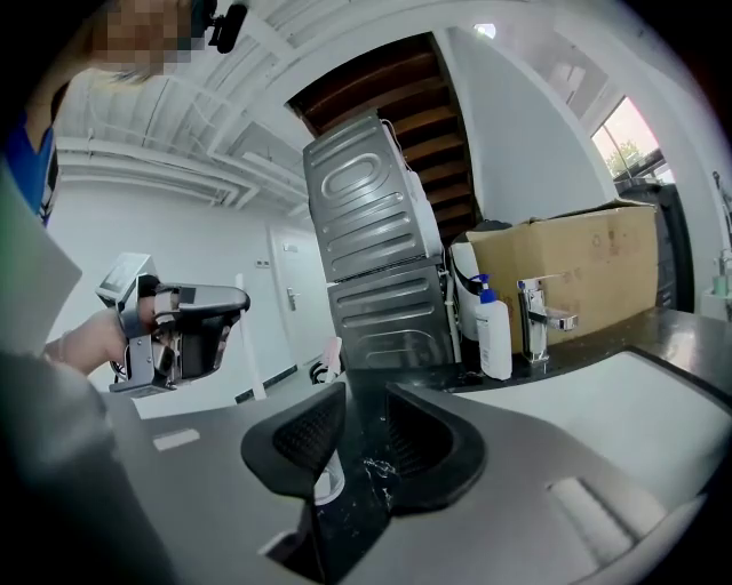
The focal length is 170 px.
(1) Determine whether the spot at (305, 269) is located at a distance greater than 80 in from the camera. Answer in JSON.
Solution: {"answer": true}
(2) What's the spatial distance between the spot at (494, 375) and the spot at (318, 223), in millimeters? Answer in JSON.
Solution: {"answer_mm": 870}
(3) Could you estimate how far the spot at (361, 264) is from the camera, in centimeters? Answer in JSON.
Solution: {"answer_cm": 71.8}
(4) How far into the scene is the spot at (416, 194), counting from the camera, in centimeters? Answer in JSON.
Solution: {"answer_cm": 67.7}
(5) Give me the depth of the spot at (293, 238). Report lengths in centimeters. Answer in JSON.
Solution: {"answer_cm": 257.1}
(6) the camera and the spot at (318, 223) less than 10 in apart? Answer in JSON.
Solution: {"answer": false}
